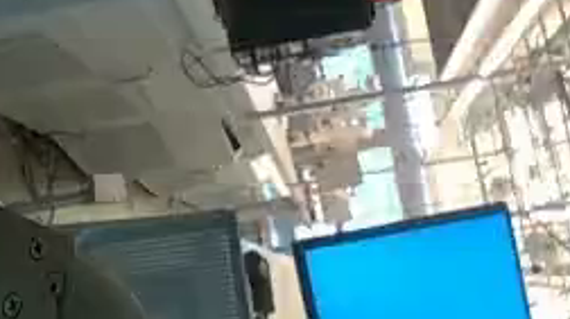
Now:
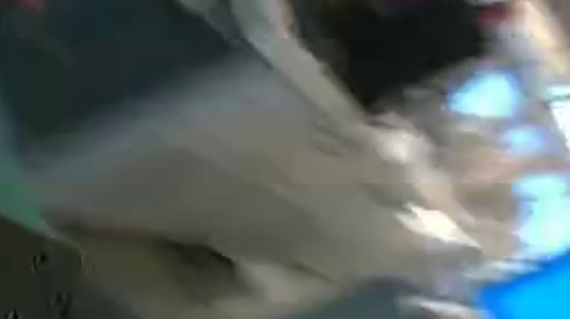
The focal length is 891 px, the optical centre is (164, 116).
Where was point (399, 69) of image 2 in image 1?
[285, 23]
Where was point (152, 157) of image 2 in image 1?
[25, 43]
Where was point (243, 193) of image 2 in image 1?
[103, 100]
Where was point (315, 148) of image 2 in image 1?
[183, 74]
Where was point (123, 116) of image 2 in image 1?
out of view
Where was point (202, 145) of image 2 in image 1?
[76, 45]
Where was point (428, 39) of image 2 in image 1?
out of view
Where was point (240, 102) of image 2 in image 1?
[125, 13]
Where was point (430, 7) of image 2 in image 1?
out of view
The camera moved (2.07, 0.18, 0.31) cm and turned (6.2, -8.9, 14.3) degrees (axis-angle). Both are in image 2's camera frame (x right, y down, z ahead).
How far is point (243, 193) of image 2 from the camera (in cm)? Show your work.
In image 1: (103, 100)
Lens distortion: small
Without the rotation = (103, 100) rotated by (-6.2, 8.9, -14.3) degrees = (250, 194)
Disparity in x = 250 - 243 = 7 px, too small to triangulate
Depth by eye ~ 251.8 cm
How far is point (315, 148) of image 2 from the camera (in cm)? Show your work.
In image 1: (183, 74)
Lens distortion: small
Without the rotation = (183, 74) rotated by (-6.2, 8.9, -14.3) degrees = (323, 149)
Disparity in x = 323 - 315 = 8 px, too small to triangulate
Depth by eye ~ 236.2 cm
